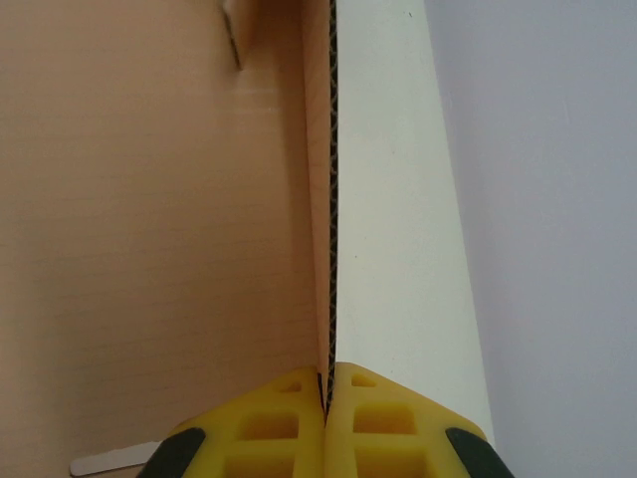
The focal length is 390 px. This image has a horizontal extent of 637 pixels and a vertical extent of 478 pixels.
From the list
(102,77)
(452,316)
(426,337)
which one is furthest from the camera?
(452,316)

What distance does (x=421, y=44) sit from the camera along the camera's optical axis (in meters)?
0.395

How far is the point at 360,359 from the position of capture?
25.5 centimetres

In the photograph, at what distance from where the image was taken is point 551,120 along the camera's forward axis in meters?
0.397

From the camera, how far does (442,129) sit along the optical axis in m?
0.428

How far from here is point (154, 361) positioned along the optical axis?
0.089m

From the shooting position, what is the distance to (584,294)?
16.37 inches

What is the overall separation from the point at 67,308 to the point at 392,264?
24.6 centimetres

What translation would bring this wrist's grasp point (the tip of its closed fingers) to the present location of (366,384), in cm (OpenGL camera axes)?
(0.9, 0.5, 1.4)

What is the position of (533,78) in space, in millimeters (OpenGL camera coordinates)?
(219, 164, -395)

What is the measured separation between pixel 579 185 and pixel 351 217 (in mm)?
286

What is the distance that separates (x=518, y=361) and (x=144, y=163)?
50.5 centimetres

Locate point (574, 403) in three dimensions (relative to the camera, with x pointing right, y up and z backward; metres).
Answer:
(0.293, -0.190, -0.443)

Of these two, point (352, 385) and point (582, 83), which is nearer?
point (352, 385)

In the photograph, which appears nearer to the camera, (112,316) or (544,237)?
(112,316)

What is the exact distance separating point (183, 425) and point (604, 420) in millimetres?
527

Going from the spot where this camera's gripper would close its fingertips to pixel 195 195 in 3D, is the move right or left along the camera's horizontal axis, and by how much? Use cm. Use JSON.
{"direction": "left", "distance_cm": 2.8}

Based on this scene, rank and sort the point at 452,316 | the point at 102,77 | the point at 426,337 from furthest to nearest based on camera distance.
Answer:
the point at 452,316 → the point at 426,337 → the point at 102,77

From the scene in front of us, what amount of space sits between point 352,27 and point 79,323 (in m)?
0.272

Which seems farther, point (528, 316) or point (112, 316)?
point (528, 316)

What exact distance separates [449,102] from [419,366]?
11.84 inches

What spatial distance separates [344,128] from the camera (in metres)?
0.260

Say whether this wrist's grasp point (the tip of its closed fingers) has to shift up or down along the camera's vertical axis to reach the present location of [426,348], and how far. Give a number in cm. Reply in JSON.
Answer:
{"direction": "down", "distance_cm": 6.1}

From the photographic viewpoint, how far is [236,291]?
0.089 metres

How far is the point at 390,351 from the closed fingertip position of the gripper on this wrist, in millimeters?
208

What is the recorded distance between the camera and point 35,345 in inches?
3.25

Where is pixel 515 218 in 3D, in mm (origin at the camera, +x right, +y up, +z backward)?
(220, 22, -438)
